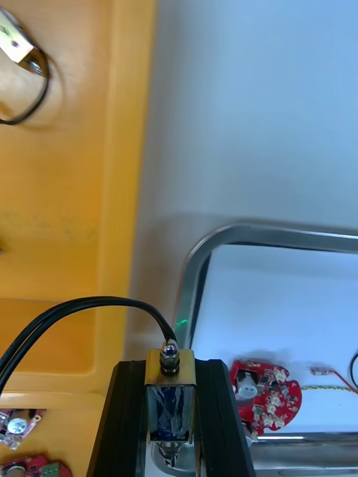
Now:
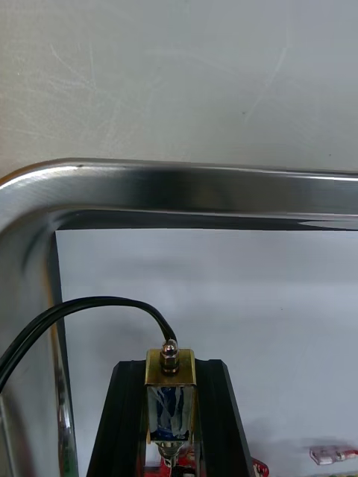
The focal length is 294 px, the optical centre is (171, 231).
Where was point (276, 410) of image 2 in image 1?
[295, 343]
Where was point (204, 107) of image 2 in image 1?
[283, 193]
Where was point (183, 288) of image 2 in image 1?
[260, 274]
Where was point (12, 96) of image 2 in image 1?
[201, 184]
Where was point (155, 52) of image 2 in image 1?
[266, 169]
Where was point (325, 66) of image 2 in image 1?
[339, 178]
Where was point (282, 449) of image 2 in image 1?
[295, 366]
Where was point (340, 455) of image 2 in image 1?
[326, 371]
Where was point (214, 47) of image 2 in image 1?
[292, 168]
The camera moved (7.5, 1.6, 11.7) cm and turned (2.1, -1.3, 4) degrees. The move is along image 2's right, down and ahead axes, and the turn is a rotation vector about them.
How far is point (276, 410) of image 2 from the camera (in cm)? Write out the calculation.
Same point in image 1: (295, 343)
Lens distortion: small
Without the rotation = (295, 343) rotated by (-2.1, 1.3, -4) degrees = (313, 347)
Parallax in y = 347 - 410 = -63 px
Pixels from centre = 347 - 231 = 116 px
Depth = (focal length · move down - pixels from centre · move ahead) / parallax = (294 · 1.6 - 116 · 11.7) / (-63) = (470.4 - 1357.2) / (-63) = -886.8 / (-63) = 14.1 cm
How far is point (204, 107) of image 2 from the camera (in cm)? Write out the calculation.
Same point in image 1: (283, 193)
Lens distortion: small
Without the rotation = (283, 193) rotated by (-2.1, 1.3, -4) degrees = (288, 196)
Parallax in y = 196 - 107 = 89 px
Pixels from centre = 196 - 231 = -35 px
Depth = (focal length · move down - pixels from centre · move ahead) / parallax = (294 · 1.6 - (-35) · 11.7) / 89 = (470.4 - (-409.5)) / 89 = 879.9 / 89 = 9.9 cm
